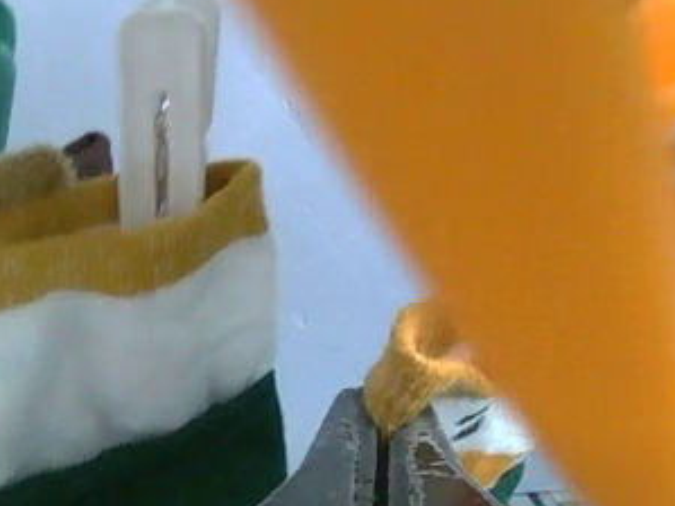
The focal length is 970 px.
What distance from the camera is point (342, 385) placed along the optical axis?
67.0 cm

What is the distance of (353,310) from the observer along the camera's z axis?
647 mm

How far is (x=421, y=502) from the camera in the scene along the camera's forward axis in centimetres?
9.6

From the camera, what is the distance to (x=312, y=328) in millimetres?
645

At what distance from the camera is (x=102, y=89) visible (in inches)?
21.54

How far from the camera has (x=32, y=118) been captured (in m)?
0.55

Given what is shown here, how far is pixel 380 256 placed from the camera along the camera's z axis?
63.7 centimetres

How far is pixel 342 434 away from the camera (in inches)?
4.69
